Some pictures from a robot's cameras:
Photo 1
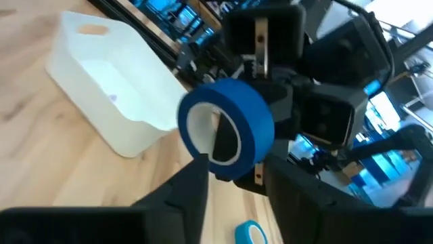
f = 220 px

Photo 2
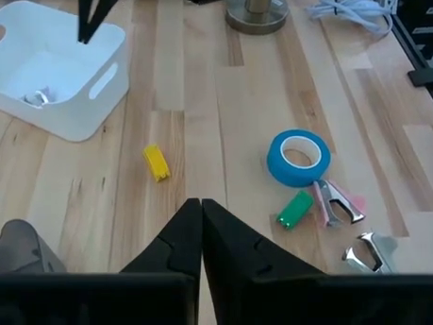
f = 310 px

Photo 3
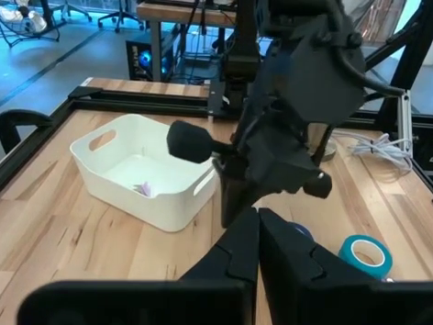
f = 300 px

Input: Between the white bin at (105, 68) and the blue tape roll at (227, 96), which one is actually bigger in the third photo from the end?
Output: white bin
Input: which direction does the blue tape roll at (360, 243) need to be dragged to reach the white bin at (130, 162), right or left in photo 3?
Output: left
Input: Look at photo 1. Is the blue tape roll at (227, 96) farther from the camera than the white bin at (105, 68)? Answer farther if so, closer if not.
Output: closer
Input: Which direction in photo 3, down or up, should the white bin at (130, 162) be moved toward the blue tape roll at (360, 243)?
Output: down
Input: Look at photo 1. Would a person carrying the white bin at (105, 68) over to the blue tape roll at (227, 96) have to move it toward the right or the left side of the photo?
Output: right
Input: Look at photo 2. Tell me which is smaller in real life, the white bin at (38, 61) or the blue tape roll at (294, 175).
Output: blue tape roll
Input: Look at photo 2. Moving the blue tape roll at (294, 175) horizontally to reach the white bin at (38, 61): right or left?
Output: left
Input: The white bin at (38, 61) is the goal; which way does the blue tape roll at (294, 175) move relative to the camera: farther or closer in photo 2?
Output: farther
